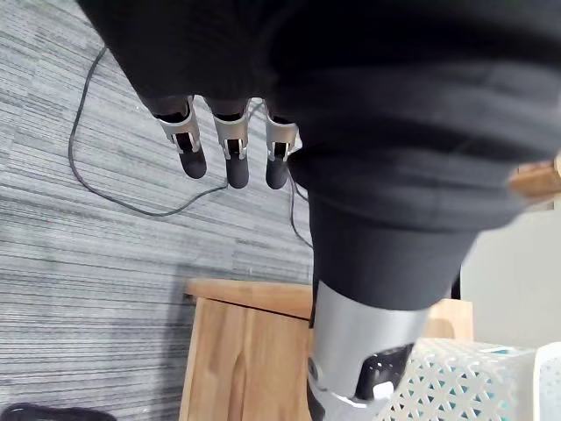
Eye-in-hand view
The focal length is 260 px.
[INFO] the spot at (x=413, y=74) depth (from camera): 49mm
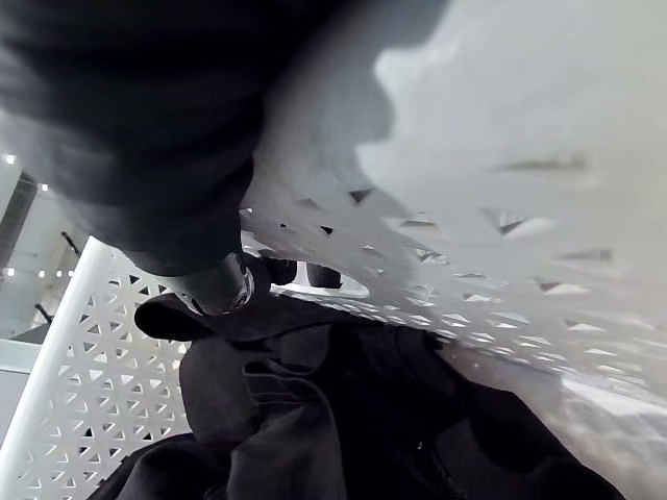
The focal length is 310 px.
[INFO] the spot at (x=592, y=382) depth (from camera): 129mm
